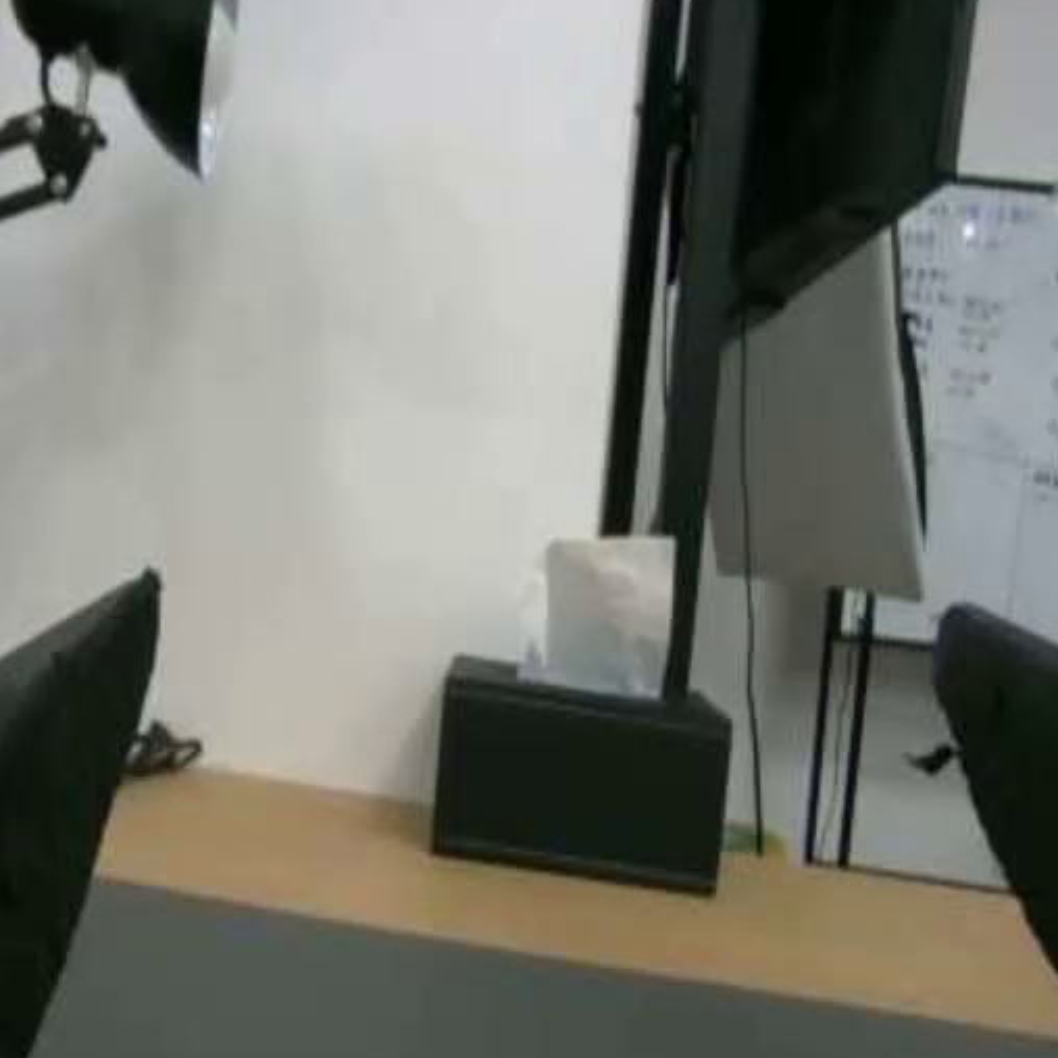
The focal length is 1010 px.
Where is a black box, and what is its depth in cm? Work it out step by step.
Position in the image: (561, 777)
Edges: (441, 753), (723, 796)
Span in the image = sqrt((723 - 441)^2 + (796 - 753)^2) = 285 px
Actual span: about 19.6 cm
Depth = focal length * actual span / span in the image = 1010 * 19.6 / 285 = 69.5 cm
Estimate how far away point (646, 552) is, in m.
0.708
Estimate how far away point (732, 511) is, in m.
2.065
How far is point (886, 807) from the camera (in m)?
2.956
